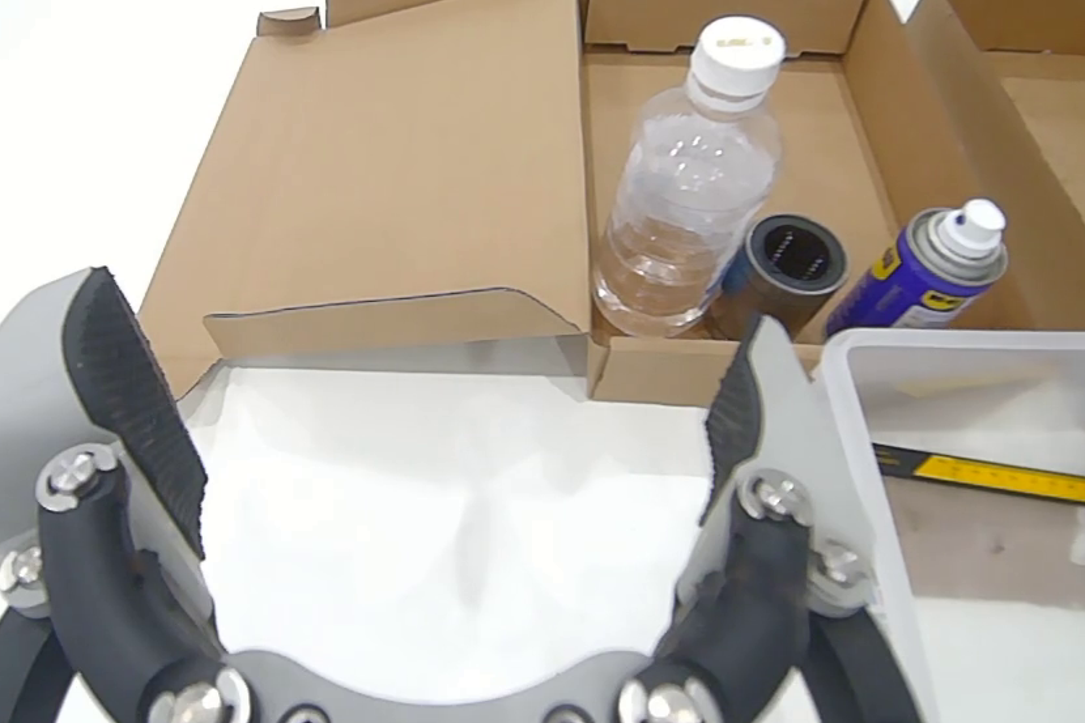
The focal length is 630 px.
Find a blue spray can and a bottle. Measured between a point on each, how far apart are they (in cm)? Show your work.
Blue spray can: pixel (945, 259), depth: about 27.2 cm
Bottle: pixel (701, 173), depth: about 25.8 cm
Gap in the image plane: about 12.3 cm
Depth gap = 27.2 - 25.8 = 1.4 cm
Total distance = sqrt(gap in the image plane^2 + depth gap^2) = sqrt(12.3^2 + 1.4^2) = 12.4 cm
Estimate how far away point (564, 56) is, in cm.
40.6
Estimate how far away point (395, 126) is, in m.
0.420
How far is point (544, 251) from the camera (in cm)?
32.7
